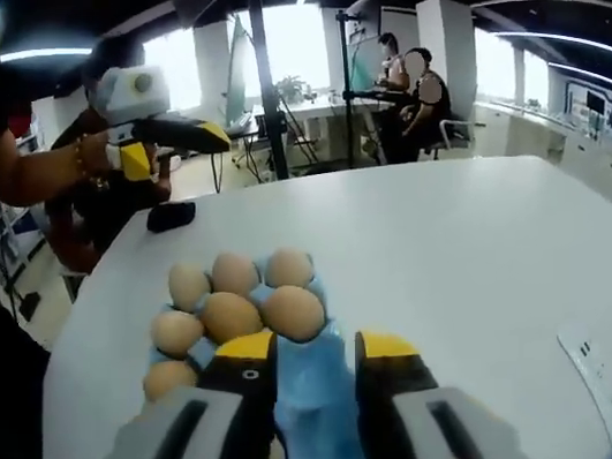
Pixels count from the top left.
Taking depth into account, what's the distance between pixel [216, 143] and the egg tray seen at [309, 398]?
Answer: 21.5cm.
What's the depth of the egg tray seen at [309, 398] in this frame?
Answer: 11.9cm.
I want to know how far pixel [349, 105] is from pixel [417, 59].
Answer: 71.6cm.
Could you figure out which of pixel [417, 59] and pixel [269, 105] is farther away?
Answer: Pixel [417, 59].
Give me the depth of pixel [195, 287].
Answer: 19.4cm.
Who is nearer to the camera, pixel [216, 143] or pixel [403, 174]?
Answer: Pixel [216, 143].
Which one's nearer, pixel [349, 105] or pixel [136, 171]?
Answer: Pixel [136, 171].
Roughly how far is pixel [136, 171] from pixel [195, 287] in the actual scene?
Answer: 11.3cm.
